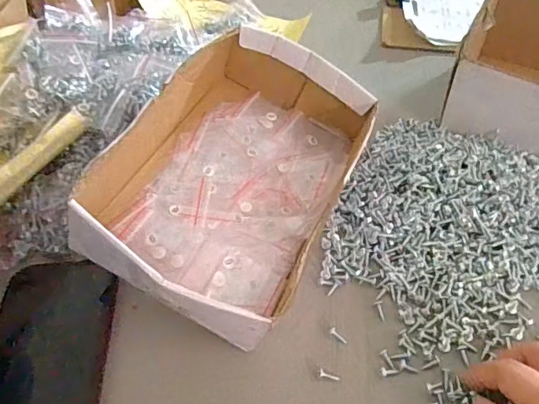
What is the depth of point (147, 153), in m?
0.37
